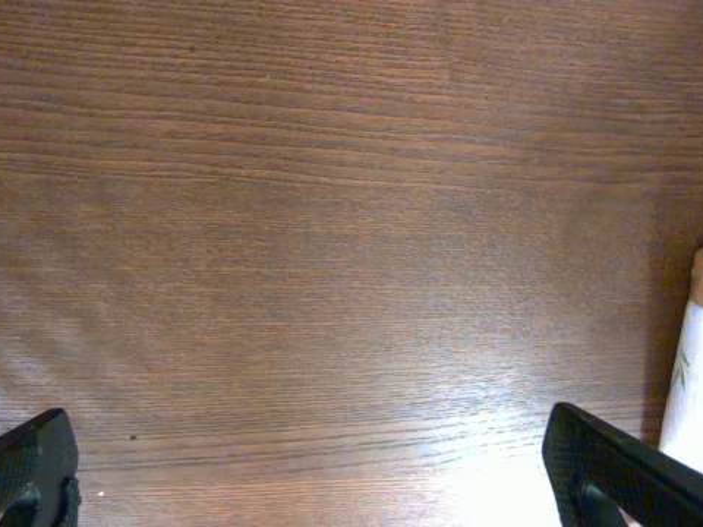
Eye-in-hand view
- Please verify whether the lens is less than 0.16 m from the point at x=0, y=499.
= yes
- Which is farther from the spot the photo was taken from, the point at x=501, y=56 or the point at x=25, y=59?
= point at x=501, y=56
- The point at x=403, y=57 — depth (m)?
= 0.227
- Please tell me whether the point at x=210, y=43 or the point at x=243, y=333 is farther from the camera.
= point at x=243, y=333
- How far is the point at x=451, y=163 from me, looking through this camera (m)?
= 0.245
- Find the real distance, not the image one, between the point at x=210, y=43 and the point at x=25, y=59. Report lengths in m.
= 0.080
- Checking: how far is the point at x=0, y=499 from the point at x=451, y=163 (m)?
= 0.223
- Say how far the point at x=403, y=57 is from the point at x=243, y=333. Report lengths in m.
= 0.158
